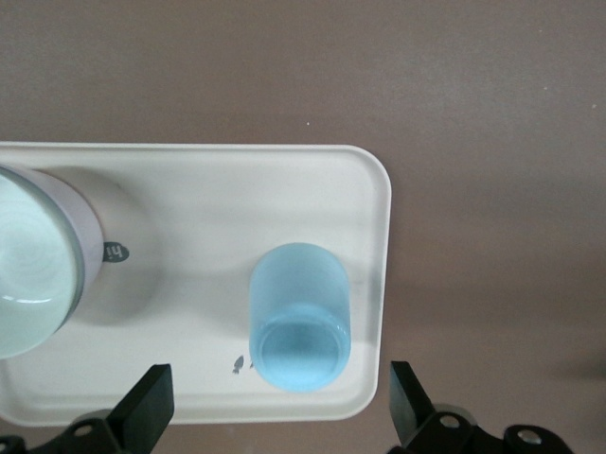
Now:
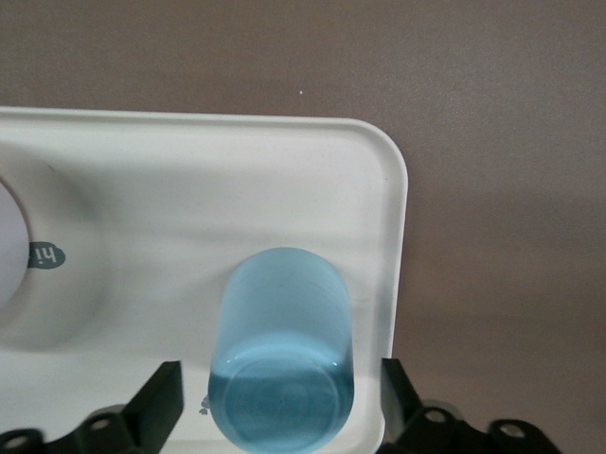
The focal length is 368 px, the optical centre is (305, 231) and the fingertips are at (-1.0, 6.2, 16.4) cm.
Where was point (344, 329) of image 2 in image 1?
[343, 302]
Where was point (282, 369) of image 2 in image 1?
[300, 329]
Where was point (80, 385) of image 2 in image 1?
[140, 351]
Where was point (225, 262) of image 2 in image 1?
[251, 255]
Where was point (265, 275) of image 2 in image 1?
[284, 264]
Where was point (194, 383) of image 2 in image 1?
[229, 349]
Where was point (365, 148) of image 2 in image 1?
[358, 166]
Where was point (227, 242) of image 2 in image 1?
[253, 239]
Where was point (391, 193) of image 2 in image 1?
[379, 199]
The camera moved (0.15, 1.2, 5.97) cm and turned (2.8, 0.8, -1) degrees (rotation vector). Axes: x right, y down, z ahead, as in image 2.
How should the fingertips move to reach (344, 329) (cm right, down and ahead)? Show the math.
Match in image 1: (343, 302)
Lens distortion: small
With the camera's turn undone = (343, 302) rotated by (-2.8, -0.8, 1) degrees = (337, 321)
Parallax in y = 321 - 329 = -8 px, too small to triangulate
Depth by eye ≈ 16.0 cm
Right of the camera = (x - centre x) * depth / focal length = (344 - 305) * 16.0 / 368 = 1.7 cm
Down from the camera = (y - centre y) * depth / focal length = (329 - 231) * 16.0 / 368 = 4.3 cm
Offset = (right, down, depth) - fingertips = (1.7, 4.3, 16.0) - (-1.0, 6.2, 16.4) = (2.7, -1.9, -0.4) cm
Between the fingers? no
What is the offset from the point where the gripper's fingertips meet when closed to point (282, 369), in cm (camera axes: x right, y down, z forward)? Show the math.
Match in image 1: (300, 329)
Lens distortion: small
With the camera's turn undone = (300, 329) rotated by (-2.8, -0.8, 1) degrees = (293, 348)
Parallax in y = 348 - 369 = -21 px
Pixels from centre = 348 - 231 = 117 px
Depth = (focal length * move down - pixels from centre * move ahead) / parallax = (368 * 1.2 - 117 * 5.97) / (-21) = (441.6 - 698.49) / (-21) = -256.89 / (-21) = 12.2 cm
Right of the camera = (x - centre x) * depth / focal length = (282 - 305) * 12.2 / 368 = -0.8 cm
Down from the camera = (y - centre y) * depth / focal length = (369 - 231) * 12.2 / 368 = 4.6 cm
Offset = (right, down, depth) - fingertips = (-0.8, 4.6, 12.2) - (-1.0, 6.2, 16.4) = (0.2, -1.6, -4.2) cm
Between the fingers? no
